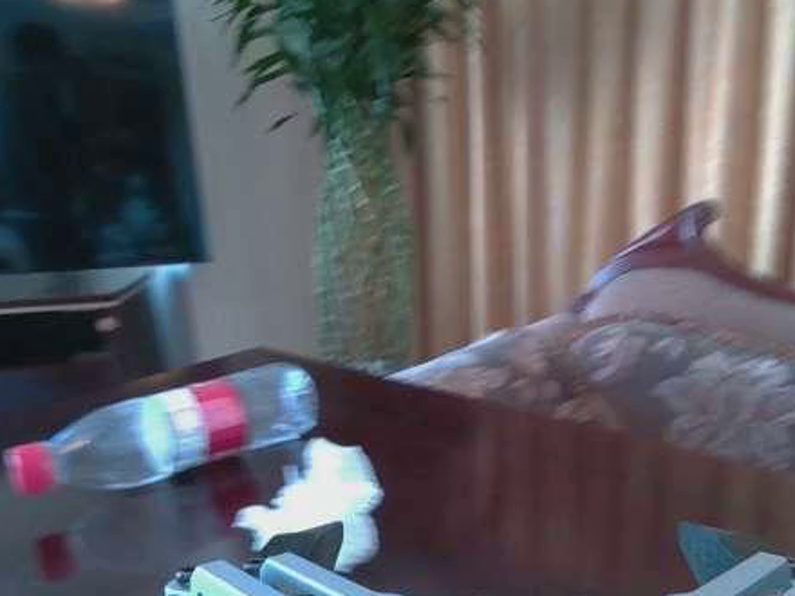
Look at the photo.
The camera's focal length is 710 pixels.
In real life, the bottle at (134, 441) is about 0.7 ft long.
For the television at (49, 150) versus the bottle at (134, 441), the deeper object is the television.
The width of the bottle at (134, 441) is 0.2 ft.
